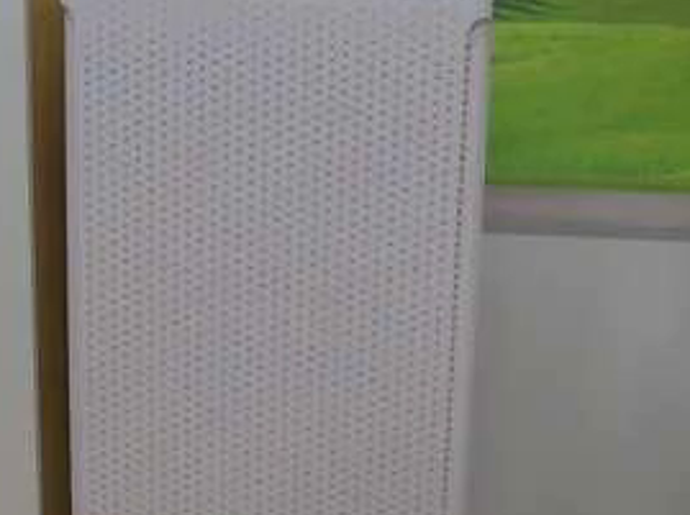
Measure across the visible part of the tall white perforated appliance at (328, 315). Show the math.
True span ≈ 54.9 cm
Endpoints: (70, 310), (472, 319)
Span in the image = √((472 - 70)² + (319 - 310)²) = 402 px
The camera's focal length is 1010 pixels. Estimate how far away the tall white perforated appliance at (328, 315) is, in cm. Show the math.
Depth = focal length · true span / span in the image = 1010 · 54.9 / 402 = 137.9 cm
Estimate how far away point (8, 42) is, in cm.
134.2
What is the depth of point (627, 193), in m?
1.806
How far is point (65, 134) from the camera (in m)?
1.434
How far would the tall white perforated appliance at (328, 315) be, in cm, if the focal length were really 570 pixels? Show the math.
Depth = focal length · true span / span in the image = 570 · 54.9 / 402 = 77.8 cm
